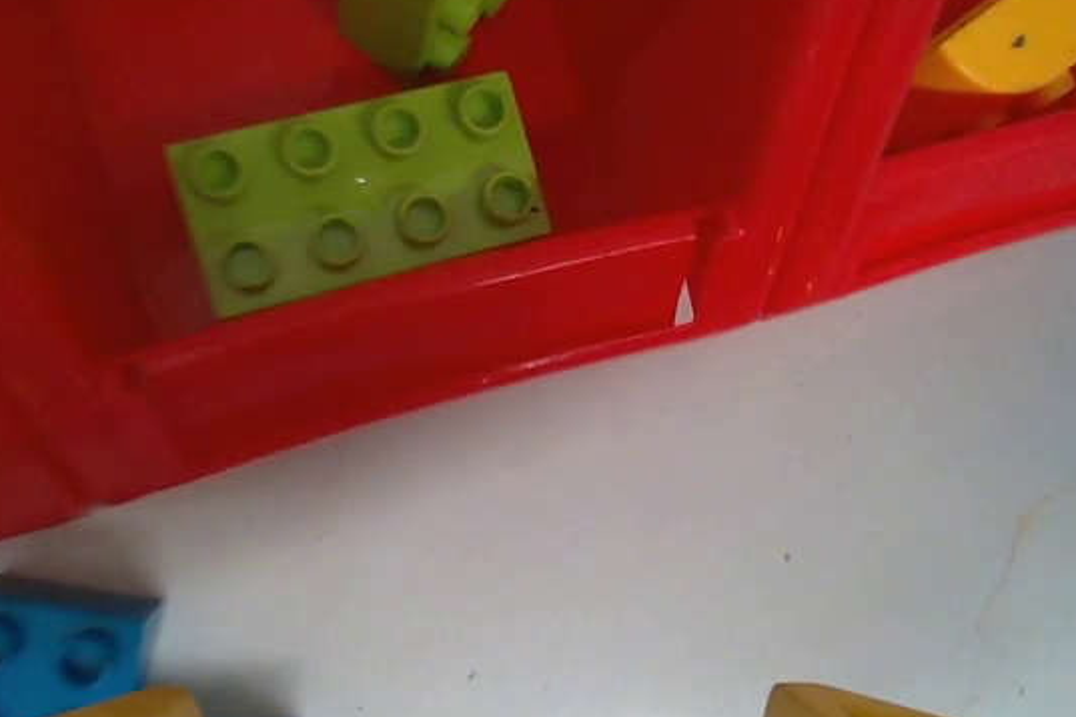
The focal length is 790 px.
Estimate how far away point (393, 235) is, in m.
0.141
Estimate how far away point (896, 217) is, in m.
0.140
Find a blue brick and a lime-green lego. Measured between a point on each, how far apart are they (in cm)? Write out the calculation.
Blue brick: pixel (37, 649), depth ~ 13.4 cm
Lime-green lego: pixel (321, 203), depth ~ 13.9 cm
Gap in the image plane ~ 9.2 cm
Depth gap = 13.9 - 13.4 = 0.5 cm
Total distance = sqrt(gap in the image plane**2 + depth gap**2) = sqrt(9.2**2 + 0.5**2) = 9.2 cm
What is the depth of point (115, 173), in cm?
15.1
